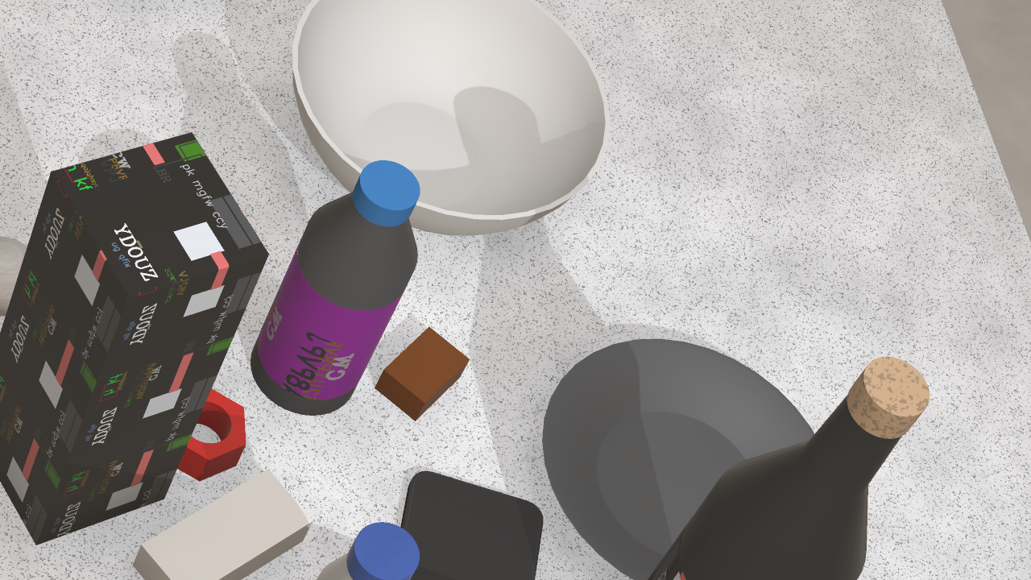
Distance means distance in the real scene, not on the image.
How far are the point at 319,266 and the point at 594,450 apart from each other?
0.208 metres

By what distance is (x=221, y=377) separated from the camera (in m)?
1.423

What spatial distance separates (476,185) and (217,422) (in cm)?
23.7

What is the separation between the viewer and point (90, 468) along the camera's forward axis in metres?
1.292

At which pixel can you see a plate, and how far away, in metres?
(655, 441), 1.485 metres

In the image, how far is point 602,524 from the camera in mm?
1433

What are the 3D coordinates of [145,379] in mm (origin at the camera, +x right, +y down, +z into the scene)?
(-166, 40, 1247)

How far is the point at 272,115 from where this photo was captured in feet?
5.046

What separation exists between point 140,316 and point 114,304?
14mm

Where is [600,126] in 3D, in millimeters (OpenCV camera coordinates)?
(47, -90, 1531)

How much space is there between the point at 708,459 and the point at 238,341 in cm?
26.0

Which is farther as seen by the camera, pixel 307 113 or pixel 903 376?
pixel 307 113

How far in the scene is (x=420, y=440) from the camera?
1440 millimetres

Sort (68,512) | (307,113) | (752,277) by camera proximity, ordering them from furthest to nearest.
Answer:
(752,277), (307,113), (68,512)

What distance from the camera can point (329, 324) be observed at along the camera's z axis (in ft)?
4.479

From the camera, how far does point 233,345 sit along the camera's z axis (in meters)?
1.437

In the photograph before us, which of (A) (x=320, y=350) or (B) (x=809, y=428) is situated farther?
(B) (x=809, y=428)

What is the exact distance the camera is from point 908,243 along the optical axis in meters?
1.640

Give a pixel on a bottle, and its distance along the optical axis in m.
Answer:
(339, 293), 1.346 m
